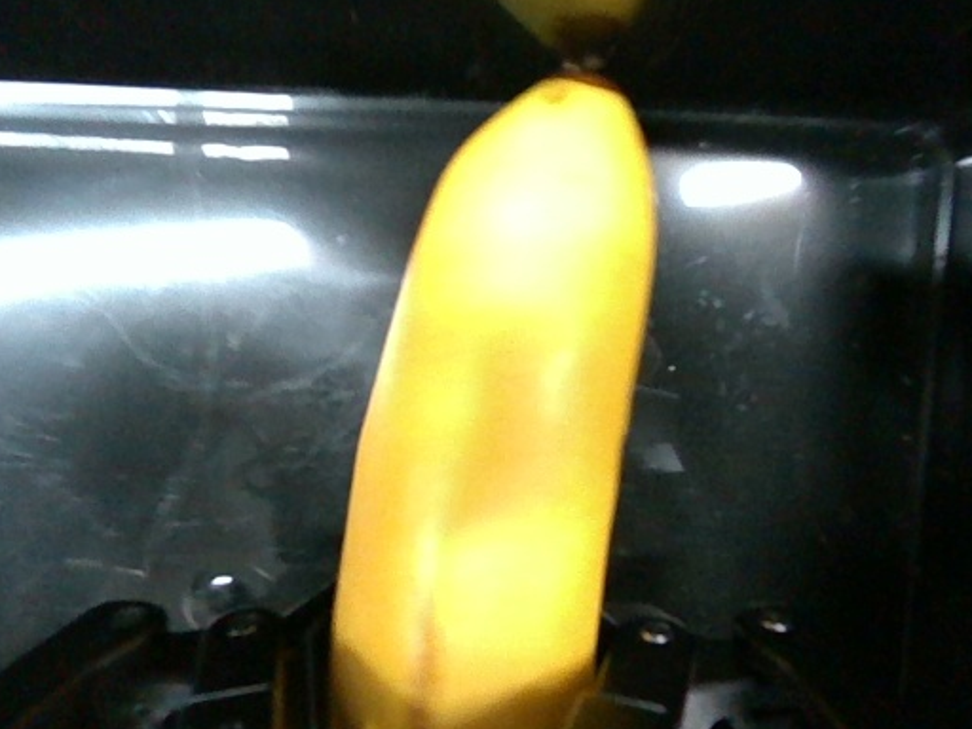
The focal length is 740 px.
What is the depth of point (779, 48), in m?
0.123
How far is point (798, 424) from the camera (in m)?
0.156
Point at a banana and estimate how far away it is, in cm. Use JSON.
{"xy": [488, 456], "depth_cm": 9.7}
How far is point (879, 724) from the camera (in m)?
0.092
